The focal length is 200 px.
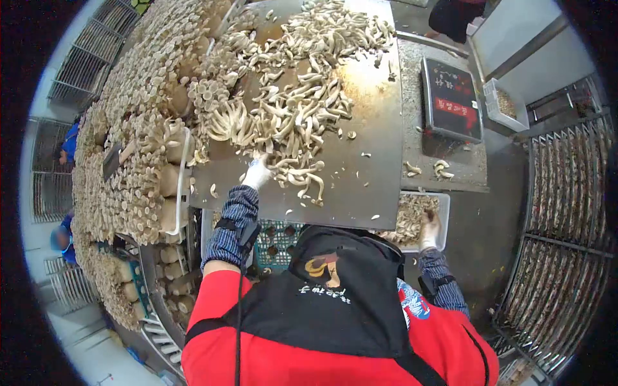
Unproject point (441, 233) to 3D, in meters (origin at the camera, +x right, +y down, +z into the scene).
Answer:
(0.865, 0.289, 1.185)

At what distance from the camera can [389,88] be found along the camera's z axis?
0.647 metres

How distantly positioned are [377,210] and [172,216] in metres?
0.838

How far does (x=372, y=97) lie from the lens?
65.5 centimetres

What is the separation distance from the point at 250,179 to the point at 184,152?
1.217ft

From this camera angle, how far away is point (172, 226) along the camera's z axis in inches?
26.66

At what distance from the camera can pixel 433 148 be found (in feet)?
2.577

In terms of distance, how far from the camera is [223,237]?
38.9cm

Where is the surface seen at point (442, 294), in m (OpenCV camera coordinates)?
(0.310, 0.258, 0.377)

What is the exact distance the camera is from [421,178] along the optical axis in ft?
2.650

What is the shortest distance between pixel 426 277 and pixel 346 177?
40.9cm

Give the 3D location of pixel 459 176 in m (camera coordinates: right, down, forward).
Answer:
(0.671, -0.076, 0.770)

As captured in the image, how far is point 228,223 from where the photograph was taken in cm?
42.1

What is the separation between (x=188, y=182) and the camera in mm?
688

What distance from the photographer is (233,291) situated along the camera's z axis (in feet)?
0.860
